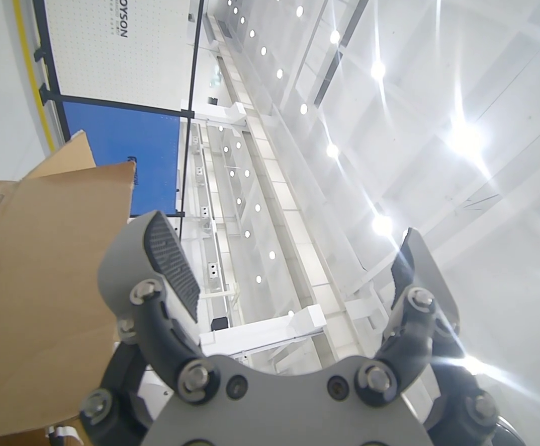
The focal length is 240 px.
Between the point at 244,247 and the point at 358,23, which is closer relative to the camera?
the point at 358,23

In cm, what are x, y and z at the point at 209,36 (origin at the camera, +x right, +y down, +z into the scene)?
(-259.1, -781.7, 984.9)

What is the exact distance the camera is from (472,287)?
11.846ft

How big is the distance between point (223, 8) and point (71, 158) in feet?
43.73

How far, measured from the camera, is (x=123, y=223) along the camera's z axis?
0.742 ft

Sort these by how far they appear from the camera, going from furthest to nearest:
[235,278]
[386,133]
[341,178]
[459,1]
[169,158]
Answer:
[235,278], [341,178], [386,133], [459,1], [169,158]

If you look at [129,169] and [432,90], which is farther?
[432,90]

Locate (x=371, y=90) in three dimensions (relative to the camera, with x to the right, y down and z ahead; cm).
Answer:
(228.1, -300.7, 515.3)

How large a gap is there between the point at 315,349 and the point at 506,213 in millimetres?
5477

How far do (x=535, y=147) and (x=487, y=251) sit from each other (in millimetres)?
1647

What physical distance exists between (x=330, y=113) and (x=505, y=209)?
4659 mm

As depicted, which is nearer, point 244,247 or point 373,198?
point 373,198

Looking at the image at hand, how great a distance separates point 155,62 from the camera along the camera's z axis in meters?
1.88

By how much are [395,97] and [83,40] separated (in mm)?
5072

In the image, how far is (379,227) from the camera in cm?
543.1

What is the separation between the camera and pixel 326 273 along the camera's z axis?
6.86m

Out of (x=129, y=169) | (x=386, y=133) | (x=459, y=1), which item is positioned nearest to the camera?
(x=129, y=169)

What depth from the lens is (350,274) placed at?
6.34 m

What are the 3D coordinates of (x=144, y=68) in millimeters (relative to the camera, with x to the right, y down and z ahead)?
(-1004, -1225, 1891)

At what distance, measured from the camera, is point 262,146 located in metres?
8.25

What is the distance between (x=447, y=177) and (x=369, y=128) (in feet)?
6.93

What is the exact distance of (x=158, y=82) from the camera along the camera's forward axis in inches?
78.57

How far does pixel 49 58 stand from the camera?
1689 mm
